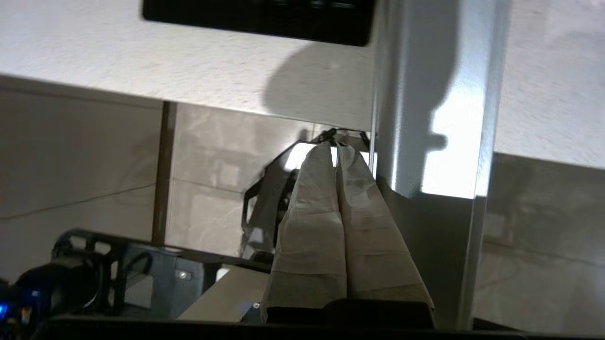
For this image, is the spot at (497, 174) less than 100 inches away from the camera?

Yes

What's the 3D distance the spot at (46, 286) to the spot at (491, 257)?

~50.5 inches

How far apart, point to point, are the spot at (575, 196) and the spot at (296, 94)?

~46.2 inches

